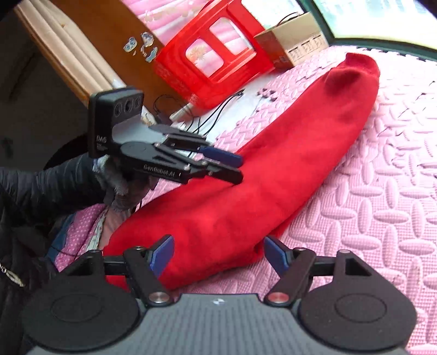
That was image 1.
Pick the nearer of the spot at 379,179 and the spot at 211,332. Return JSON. {"estimate": "spot at 211,332"}
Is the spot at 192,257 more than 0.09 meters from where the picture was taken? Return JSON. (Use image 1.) {"estimate": true}
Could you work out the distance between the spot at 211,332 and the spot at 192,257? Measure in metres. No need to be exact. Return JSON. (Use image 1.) {"estimate_m": 0.16}
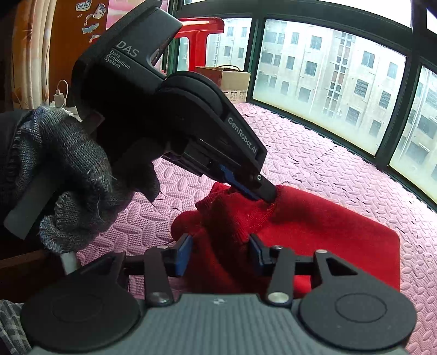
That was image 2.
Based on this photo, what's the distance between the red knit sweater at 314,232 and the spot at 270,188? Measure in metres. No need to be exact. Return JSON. {"estimate_m": 0.07}
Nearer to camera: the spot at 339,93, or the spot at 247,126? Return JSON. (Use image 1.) {"estimate": "spot at 339,93"}
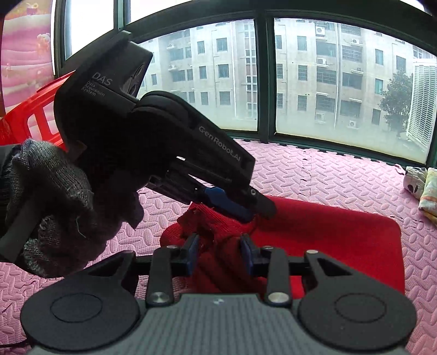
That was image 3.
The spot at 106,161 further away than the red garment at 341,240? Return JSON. {"estimate": false}
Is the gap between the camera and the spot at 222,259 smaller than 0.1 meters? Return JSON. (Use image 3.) {"estimate": false}
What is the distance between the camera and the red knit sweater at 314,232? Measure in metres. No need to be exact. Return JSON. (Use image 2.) {"estimate_m": 0.18}
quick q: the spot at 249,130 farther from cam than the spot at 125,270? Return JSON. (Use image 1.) {"estimate": true}
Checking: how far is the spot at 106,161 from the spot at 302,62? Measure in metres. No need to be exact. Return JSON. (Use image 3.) {"estimate_m": 0.58}
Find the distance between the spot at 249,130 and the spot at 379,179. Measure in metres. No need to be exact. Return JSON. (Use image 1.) {"estimate_m": 0.28}
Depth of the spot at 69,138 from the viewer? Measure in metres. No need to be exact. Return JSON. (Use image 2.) {"estimate_m": 0.08}
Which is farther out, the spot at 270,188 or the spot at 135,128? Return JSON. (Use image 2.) {"estimate": "spot at 270,188"}
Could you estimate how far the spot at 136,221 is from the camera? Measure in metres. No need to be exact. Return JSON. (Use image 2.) {"estimate_m": 0.22}
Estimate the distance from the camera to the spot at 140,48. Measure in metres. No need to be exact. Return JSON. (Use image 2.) {"estimate_m": 0.09}
